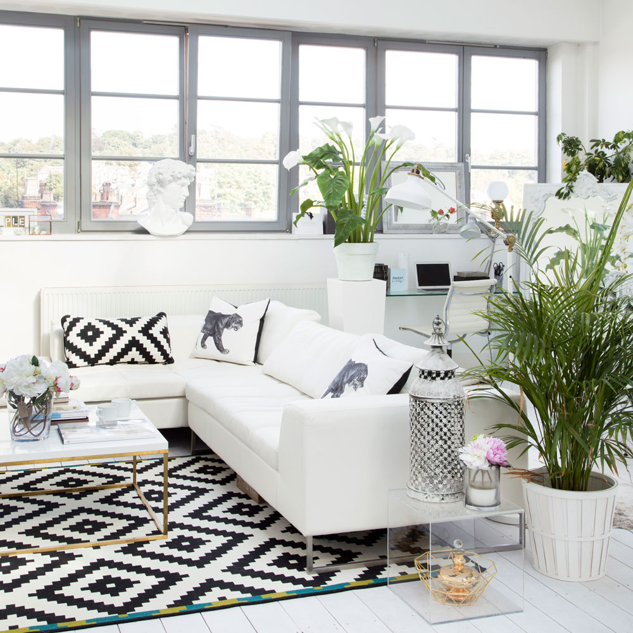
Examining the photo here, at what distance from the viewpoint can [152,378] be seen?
456 centimetres

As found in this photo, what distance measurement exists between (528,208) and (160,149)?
276 cm

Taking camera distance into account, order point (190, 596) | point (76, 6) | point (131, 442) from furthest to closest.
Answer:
point (76, 6), point (131, 442), point (190, 596)

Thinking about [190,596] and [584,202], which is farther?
[584,202]

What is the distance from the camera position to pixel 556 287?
2.87 meters

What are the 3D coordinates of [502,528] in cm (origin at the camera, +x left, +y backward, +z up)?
(-67, -288, -76)

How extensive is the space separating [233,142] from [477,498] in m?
3.90

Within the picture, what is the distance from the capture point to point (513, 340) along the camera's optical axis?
2.79 meters

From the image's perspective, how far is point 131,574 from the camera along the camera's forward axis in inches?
114

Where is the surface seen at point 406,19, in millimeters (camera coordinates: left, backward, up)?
(-669, -5938, 2199)

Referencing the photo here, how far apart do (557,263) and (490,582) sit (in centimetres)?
143

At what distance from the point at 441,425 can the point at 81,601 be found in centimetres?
136

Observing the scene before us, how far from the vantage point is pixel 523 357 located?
9.04 feet

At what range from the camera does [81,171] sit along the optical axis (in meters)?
5.59

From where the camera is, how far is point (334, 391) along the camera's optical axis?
337 cm

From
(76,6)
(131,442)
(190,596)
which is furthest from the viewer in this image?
(76,6)

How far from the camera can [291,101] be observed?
603 cm

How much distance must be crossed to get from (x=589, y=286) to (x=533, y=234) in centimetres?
52

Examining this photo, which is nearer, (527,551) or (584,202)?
(527,551)

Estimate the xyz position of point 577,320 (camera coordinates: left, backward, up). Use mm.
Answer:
(-887, -2721, -14)

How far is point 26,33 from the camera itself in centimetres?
548

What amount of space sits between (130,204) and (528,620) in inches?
163

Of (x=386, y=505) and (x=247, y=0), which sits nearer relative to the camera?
(x=386, y=505)
